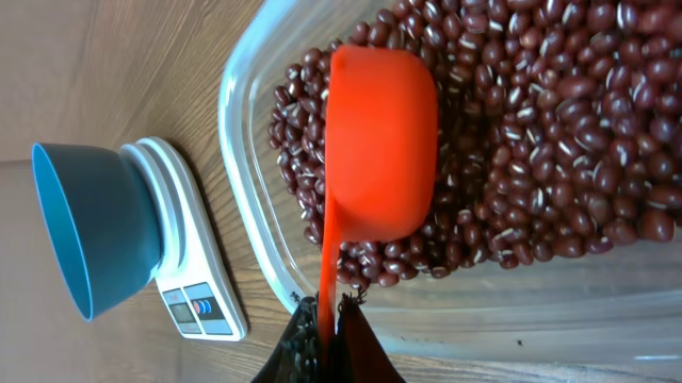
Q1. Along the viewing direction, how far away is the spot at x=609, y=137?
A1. Somewhere near 86 mm.

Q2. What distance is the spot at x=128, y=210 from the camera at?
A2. 286 mm or so.

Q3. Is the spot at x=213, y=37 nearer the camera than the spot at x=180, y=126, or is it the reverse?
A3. The spot at x=213, y=37 is the nearer one.

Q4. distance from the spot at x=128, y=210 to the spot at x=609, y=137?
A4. About 316 mm.

